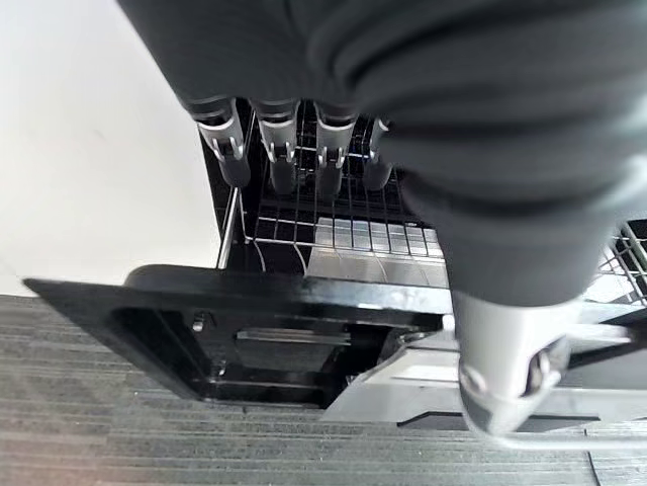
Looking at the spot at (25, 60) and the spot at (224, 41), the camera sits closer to the spot at (224, 41).
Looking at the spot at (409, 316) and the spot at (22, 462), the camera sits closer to the spot at (409, 316).
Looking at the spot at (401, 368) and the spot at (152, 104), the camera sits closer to the spot at (401, 368).
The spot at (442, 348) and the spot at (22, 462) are 76 centimetres apart.
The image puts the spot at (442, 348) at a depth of 18 centimetres.
